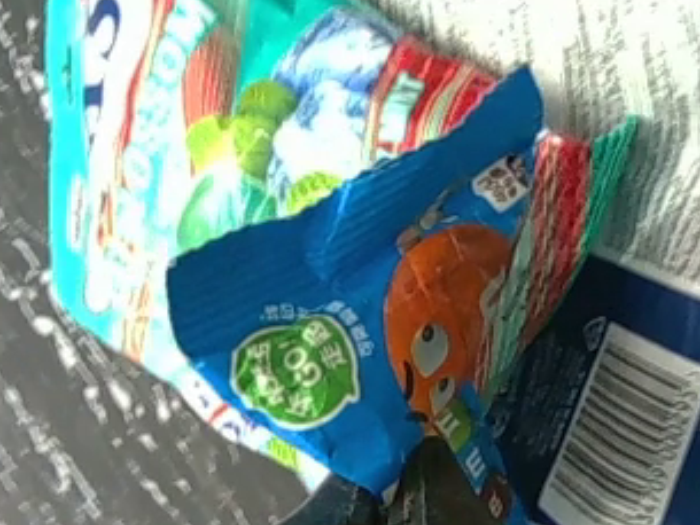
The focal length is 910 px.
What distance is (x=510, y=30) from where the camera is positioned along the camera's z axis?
17.2cm

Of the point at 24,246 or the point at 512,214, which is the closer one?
the point at 512,214

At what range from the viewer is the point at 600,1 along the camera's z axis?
15.5 centimetres

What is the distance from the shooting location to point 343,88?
0.583 ft

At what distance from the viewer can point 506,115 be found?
0.15 meters

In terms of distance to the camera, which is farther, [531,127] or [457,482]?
[531,127]

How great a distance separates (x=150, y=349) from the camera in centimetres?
21.9

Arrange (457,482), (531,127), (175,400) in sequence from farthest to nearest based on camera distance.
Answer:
1. (175,400)
2. (531,127)
3. (457,482)

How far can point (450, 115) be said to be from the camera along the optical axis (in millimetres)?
164

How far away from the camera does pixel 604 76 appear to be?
0.16m

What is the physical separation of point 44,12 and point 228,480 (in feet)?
0.75

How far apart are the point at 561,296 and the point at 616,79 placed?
4.0 centimetres

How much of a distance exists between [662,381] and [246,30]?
10.8cm

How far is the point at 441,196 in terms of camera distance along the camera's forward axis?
0.14 meters

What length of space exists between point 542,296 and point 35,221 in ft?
1.34

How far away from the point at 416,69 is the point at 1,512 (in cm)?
79.0

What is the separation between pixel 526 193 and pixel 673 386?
4.3cm

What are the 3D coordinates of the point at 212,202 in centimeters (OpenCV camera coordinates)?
(-2.8, -1.2, 19.2)

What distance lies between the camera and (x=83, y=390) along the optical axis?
0.56 metres

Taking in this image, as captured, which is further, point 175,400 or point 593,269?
point 175,400

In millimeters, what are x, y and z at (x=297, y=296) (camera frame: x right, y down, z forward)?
(-7, 5, 118)

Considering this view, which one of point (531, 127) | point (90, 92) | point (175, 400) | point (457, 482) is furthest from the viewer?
point (175, 400)

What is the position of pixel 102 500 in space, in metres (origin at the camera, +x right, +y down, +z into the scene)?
(-0.164, 0.160, 0.608)
